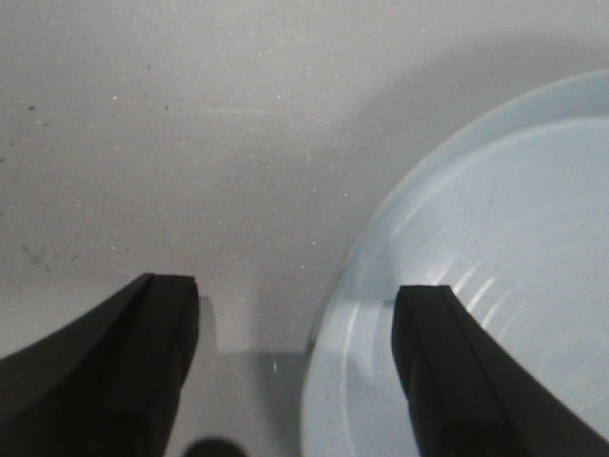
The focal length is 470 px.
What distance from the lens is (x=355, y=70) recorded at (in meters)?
0.134

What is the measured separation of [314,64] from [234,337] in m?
0.084

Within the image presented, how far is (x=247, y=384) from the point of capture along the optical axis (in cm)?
14.5

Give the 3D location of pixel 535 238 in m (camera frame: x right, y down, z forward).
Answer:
(0.071, 0.010, 0.144)

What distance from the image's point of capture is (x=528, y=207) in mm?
142

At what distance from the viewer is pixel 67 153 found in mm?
131

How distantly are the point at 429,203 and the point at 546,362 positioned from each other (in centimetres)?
6.6

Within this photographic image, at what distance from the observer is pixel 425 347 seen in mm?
89

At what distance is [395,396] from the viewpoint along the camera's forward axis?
0.146m

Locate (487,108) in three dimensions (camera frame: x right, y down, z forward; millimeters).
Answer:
(54, -29, 139)

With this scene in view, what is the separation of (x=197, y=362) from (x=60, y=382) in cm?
7.6

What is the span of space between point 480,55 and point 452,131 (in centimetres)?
2.3

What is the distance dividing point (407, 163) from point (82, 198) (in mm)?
94

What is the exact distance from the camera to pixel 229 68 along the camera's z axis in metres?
0.132

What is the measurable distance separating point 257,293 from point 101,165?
5.8 centimetres

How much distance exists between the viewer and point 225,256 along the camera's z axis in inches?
5.45

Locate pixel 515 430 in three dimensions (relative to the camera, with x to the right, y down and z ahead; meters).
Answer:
(0.030, 0.032, 0.068)

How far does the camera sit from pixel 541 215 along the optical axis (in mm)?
143
